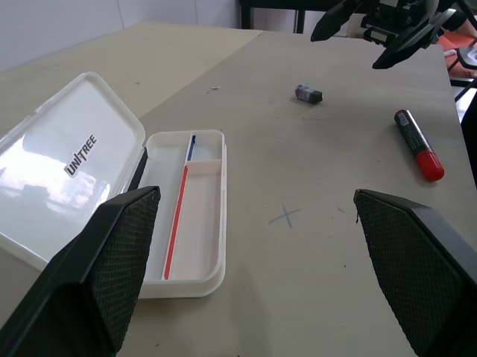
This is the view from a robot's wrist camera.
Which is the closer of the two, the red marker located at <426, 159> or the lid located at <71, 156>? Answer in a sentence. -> When the red marker located at <426, 159> and the lid located at <71, 156> are compared by distance to the camera, the closer is the lid.
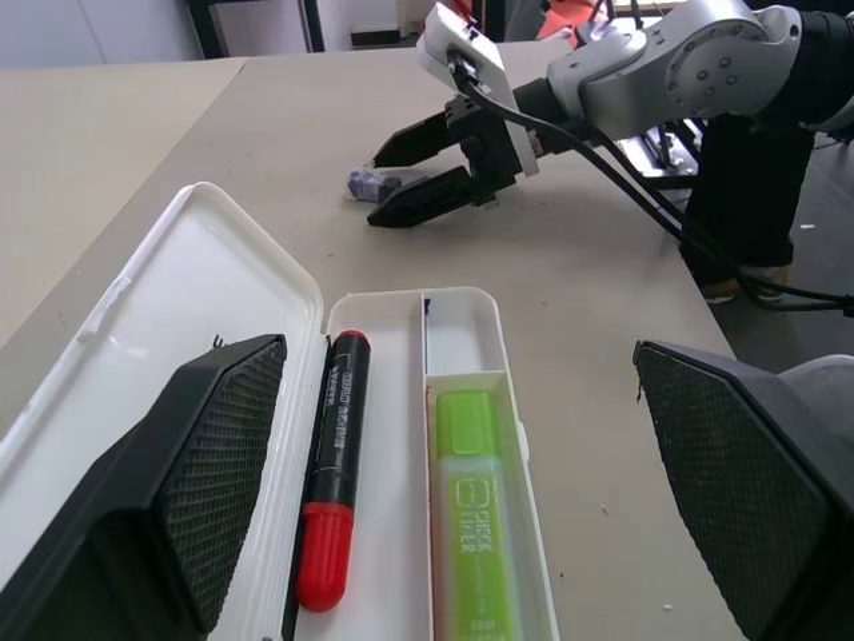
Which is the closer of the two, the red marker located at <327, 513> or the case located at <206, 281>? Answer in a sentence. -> When the red marker located at <327, 513> and the case located at <206, 281> are compared by distance to the camera, the closer is the red marker.
